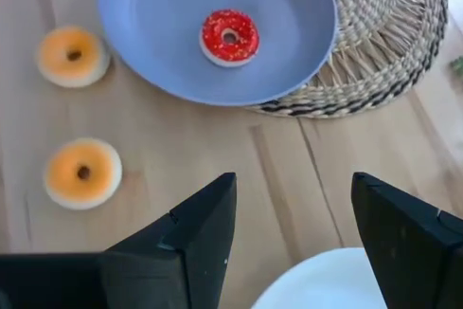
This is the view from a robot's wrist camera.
Input: If the gripper shifted slightly left, as seen from its camera, would its distance to the orange donut at (82, 171) become larger or smaller?
Output: smaller
Input: Which side of the orange donut at (82, 171) would you tap to send it away from the middle of the picture, left or right?
Output: right
Input: If you covered the left half of this photo with your hand, would most of the lilac plate at (156, 1) still be visible?
Output: no
